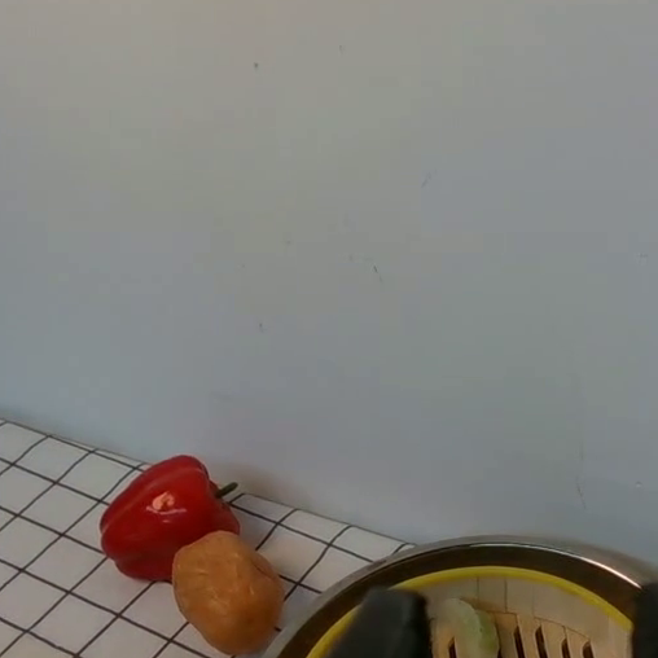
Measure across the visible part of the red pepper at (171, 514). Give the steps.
Real size ≈ 8.6 cm
Endpoints: (109, 557), (214, 486)
Size in pixels = √((214 - 109)² + (557 - 486)²) = 127 px
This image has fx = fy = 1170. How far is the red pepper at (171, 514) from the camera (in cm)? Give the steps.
Distance = focal length · real size / size in pixels = 1170 · 8.6 / 127 = 79.2 cm
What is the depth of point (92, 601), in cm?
85.3
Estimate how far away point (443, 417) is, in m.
0.77
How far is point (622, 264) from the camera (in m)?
0.63
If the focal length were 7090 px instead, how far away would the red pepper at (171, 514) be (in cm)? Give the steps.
Distance = focal length · real size / size in pixels = 7090 · 8.6 / 127 = 480.1 cm
